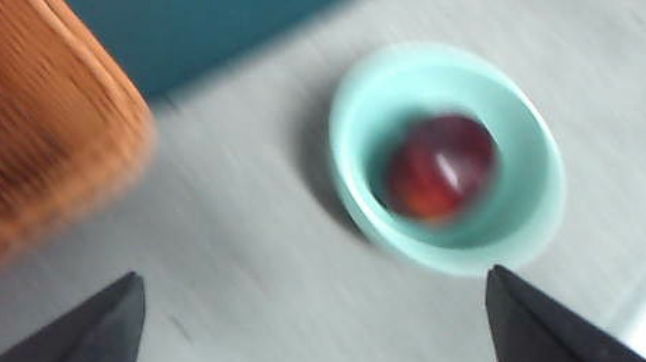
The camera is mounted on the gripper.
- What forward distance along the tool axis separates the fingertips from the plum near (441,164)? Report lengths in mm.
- 187 mm
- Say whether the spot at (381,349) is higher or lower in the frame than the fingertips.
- lower
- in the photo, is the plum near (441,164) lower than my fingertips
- no
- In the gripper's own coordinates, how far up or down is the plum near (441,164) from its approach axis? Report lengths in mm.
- down 54 mm
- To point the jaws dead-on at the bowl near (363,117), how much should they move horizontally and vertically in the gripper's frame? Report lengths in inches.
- right 1 in and down 2 in
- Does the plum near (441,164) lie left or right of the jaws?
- right
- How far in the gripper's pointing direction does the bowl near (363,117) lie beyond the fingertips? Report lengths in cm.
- 23 cm
